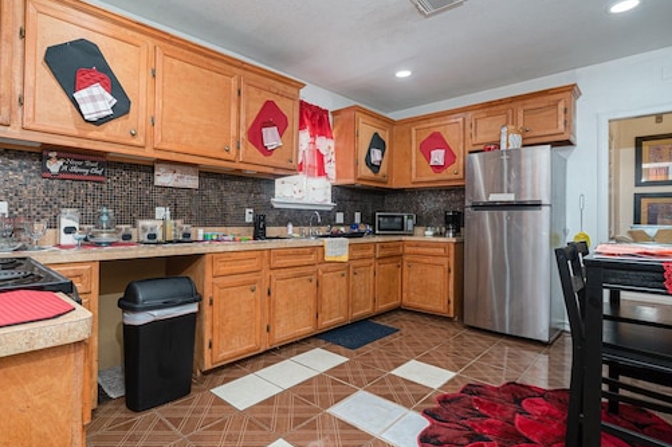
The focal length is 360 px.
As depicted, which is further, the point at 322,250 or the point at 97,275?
the point at 322,250

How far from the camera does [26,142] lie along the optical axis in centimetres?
196

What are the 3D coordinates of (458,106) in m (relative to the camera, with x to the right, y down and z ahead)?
(1.47, -1.43, 4.57)

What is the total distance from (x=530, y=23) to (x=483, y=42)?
1.19 feet

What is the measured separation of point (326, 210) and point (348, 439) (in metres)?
2.74

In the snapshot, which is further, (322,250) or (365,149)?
(365,149)

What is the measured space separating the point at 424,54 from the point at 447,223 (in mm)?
1876

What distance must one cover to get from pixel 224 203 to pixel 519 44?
2.89m

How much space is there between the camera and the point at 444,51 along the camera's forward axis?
333cm

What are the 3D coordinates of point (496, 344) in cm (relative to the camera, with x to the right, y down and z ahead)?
(142, 108, 337)

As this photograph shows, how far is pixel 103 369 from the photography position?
2448 millimetres

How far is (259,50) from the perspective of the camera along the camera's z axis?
127 inches

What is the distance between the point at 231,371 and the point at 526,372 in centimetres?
212

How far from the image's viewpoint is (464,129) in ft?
13.6

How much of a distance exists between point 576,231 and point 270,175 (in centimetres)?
306

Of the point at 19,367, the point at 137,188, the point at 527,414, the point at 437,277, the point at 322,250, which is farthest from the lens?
the point at 437,277

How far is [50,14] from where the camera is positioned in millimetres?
1910

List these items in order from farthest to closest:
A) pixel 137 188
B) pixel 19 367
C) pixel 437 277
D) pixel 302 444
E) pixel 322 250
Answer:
pixel 437 277 > pixel 322 250 > pixel 137 188 > pixel 302 444 > pixel 19 367

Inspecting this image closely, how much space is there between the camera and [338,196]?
4.44 m

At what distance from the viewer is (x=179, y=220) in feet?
9.16

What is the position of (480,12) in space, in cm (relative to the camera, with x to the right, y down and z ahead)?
(104, -153, 272)

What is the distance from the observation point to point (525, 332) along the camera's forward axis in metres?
3.46

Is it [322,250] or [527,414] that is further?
[322,250]
